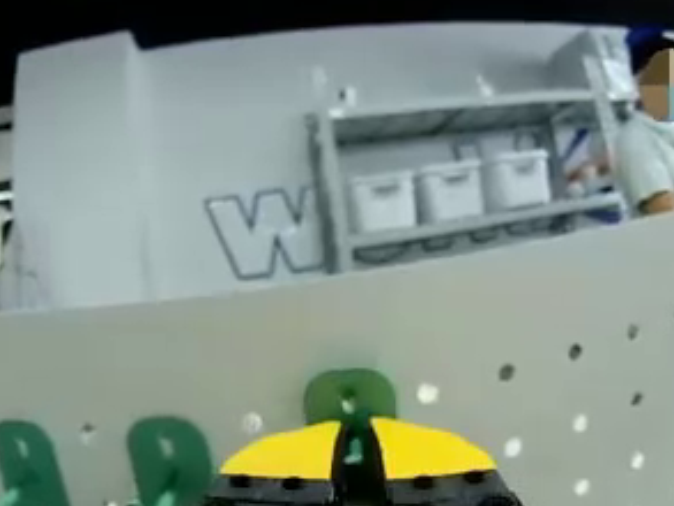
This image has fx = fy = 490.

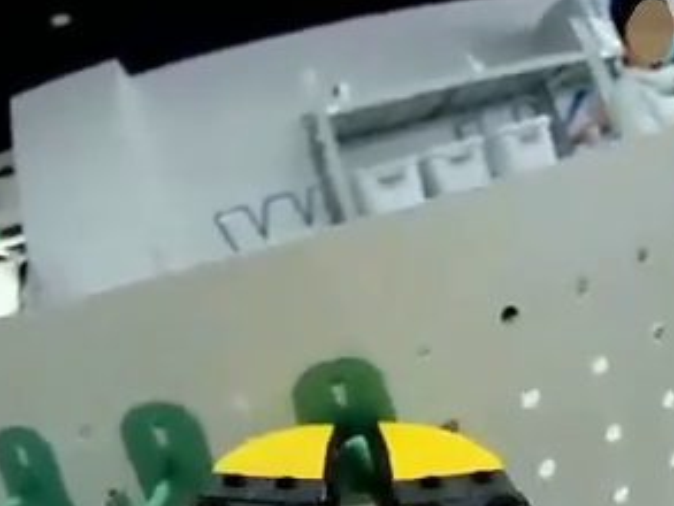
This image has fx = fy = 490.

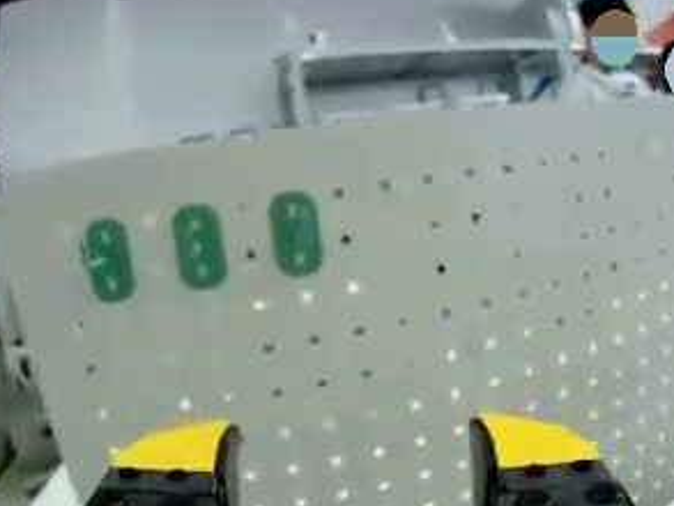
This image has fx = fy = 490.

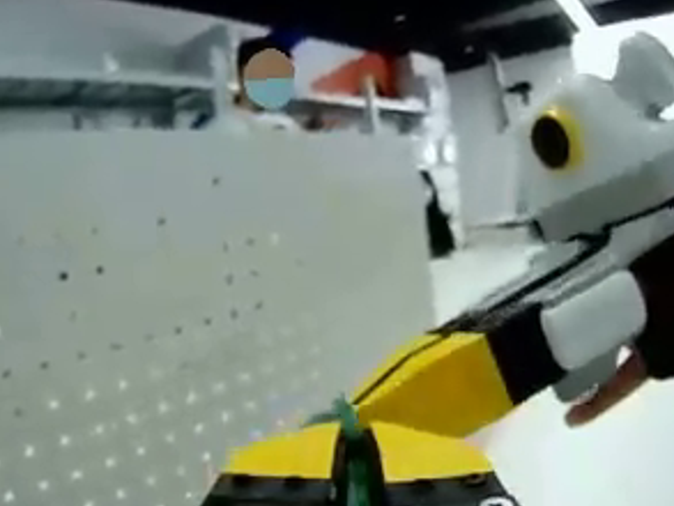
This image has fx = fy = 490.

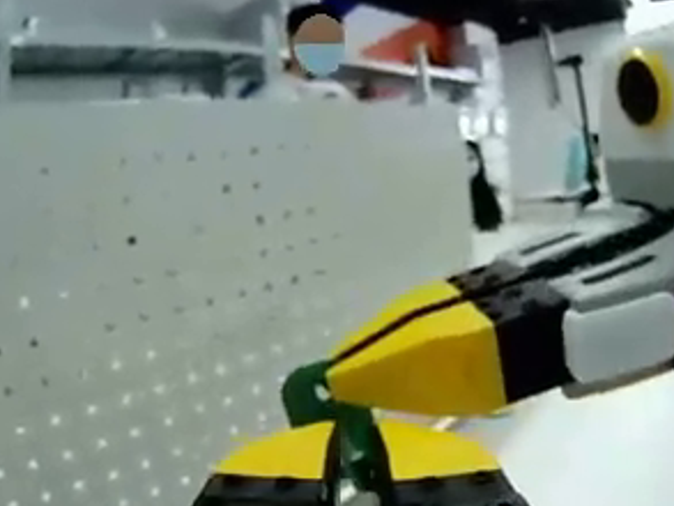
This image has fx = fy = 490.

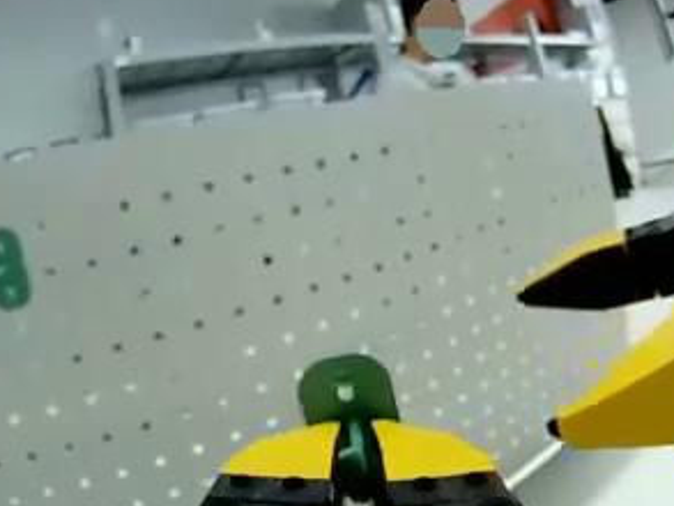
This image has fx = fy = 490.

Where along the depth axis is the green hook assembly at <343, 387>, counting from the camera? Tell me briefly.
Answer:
Maybe 0.12 m.
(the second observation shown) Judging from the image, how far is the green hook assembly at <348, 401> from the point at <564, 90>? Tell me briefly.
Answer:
About 3.13 m, straight-line.
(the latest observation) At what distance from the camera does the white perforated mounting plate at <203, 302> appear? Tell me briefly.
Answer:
Estimated at 0.28 m.
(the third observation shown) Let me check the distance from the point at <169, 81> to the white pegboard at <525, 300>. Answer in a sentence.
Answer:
I'd say 2.71 m.
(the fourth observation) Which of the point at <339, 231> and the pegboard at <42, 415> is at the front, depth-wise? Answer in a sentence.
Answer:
The pegboard at <42, 415> is the nearer one.
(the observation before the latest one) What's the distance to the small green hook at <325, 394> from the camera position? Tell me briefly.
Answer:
Somewhere near 0.14 m.
